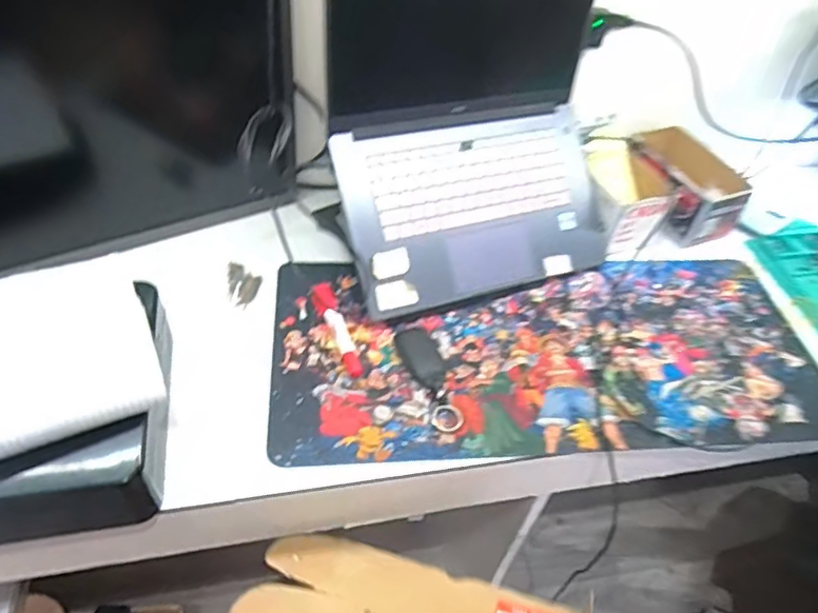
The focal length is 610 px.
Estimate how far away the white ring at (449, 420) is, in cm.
67.5
